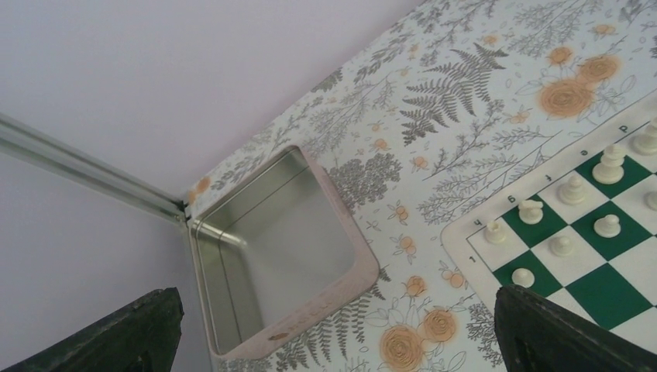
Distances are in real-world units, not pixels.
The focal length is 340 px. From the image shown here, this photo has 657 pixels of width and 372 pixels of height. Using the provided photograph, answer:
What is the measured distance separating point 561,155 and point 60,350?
14.32 inches

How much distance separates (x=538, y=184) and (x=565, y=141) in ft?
0.17

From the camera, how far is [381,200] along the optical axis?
1.239 feet

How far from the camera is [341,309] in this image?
13.57 inches

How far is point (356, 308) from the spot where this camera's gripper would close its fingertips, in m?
0.26

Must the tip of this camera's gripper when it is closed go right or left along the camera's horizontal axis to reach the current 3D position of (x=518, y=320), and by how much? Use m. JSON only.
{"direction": "right", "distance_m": 0.045}

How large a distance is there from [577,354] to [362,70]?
466 millimetres

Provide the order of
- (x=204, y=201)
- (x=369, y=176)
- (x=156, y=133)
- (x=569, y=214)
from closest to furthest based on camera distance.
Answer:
1. (x=569, y=214)
2. (x=369, y=176)
3. (x=156, y=133)
4. (x=204, y=201)

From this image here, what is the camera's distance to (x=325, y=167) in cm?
43.9

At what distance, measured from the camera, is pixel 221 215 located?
450 mm

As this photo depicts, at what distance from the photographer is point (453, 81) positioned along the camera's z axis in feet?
1.31

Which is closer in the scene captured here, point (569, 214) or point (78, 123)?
point (569, 214)

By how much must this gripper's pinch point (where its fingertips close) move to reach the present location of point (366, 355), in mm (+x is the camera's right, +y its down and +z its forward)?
(32, 125, 218)

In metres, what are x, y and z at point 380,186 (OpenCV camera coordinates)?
(0.058, 0.002, 0.386)

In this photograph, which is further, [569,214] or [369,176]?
[369,176]

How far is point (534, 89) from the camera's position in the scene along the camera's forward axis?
0.35m

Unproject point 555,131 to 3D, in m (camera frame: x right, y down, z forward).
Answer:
(0.216, -0.051, 0.319)

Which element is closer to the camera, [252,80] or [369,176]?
[369,176]

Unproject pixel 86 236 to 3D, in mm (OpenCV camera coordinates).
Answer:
(-305, 65, 416)

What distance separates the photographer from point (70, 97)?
40.8 centimetres

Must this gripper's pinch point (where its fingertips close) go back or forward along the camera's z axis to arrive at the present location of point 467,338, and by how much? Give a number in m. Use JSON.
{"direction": "forward", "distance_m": 0.185}

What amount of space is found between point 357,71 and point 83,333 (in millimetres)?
474

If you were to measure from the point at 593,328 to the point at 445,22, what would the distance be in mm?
467

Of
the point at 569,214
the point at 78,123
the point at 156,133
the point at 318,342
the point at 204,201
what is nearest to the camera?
the point at 569,214

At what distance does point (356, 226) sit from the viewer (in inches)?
14.85

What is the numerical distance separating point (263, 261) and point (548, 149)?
0.34m

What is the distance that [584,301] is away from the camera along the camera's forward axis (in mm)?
253
